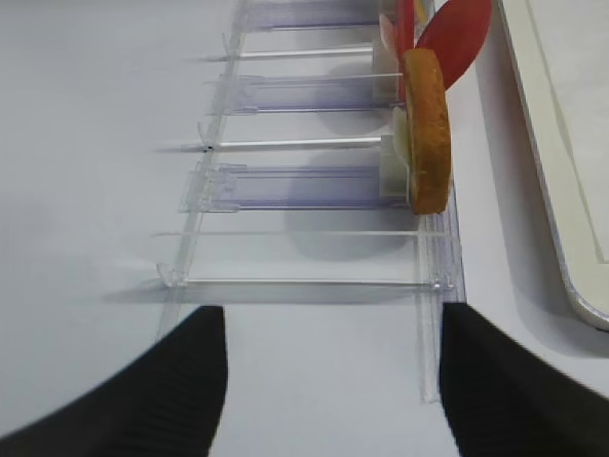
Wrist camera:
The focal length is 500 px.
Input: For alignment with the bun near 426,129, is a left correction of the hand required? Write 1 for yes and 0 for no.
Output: 0
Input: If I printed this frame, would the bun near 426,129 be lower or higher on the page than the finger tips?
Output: higher
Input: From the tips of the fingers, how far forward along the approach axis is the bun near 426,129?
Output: 176 mm
